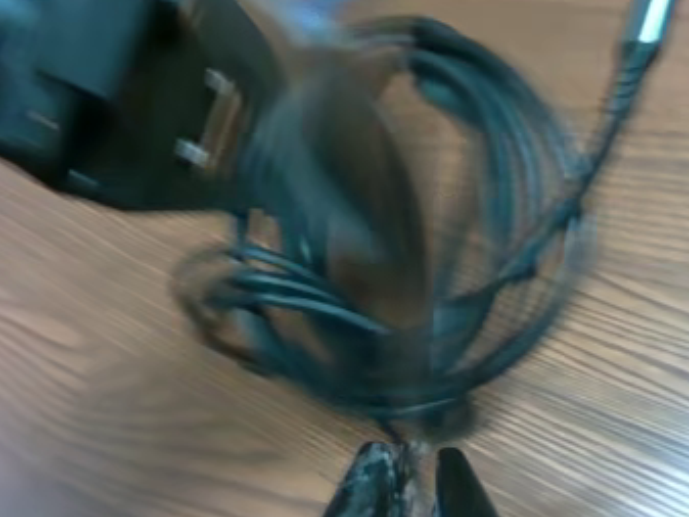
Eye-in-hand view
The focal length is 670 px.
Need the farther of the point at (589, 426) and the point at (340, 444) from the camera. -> The point at (340, 444).
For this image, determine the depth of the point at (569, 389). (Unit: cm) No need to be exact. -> 33 centimetres.
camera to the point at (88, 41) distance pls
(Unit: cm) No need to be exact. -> 16 centimetres.
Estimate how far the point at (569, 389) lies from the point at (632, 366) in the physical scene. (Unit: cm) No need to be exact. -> 3 centimetres.
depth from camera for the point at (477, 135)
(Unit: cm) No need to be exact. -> 43 centimetres.
